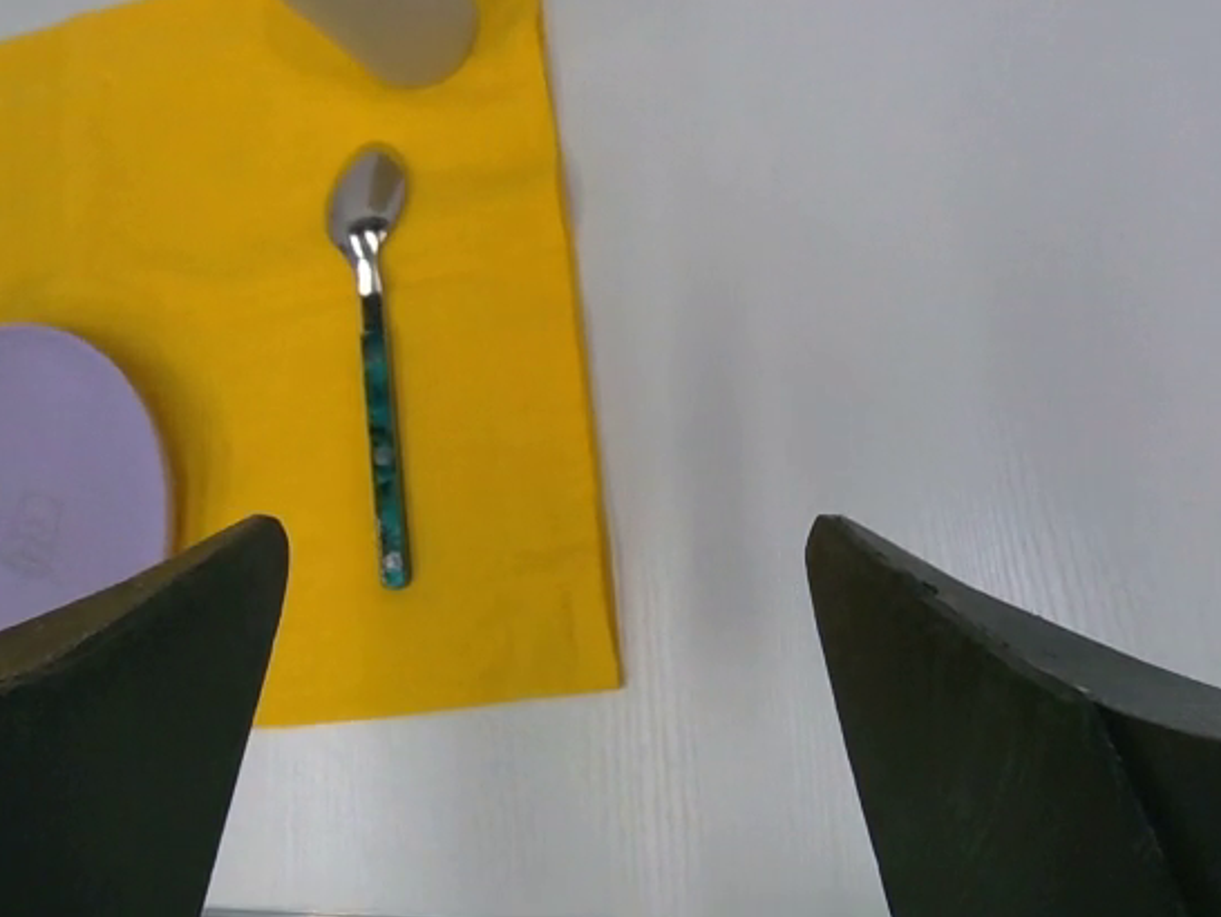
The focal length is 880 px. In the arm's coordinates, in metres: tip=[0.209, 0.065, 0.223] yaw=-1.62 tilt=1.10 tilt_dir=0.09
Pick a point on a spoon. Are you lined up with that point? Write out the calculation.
Spoon: pixel (374, 367)
Going straight down, the gripper lands at: (693, 569)
Offset right in the image ≈ -0.138 m
Offset up in the image ≈ 0.089 m
Image right, in the arm's axes = (cos(yaw), sin(yaw)) = (cos(-1.62), sin(-1.62)) = (-0.049, -0.999)
Image up, in the arm's axes = (-sin(yaw), cos(yaw)) = (0.999, -0.049)
Move = offset right × image right + offset up × image up = -0.138 × (-0.049, -0.999) + 0.089 × (0.999, -0.049) = (0.096, 0.134) m
New position = tip + move = (0.209, 0.065) + (0.096, 0.134) = (0.305, 0.199) m
Length of the move = √(0.096² + 0.134²) = 0.165 m
Lined up (within 0.02 m)? 0.165 ≥ 0.02, so no
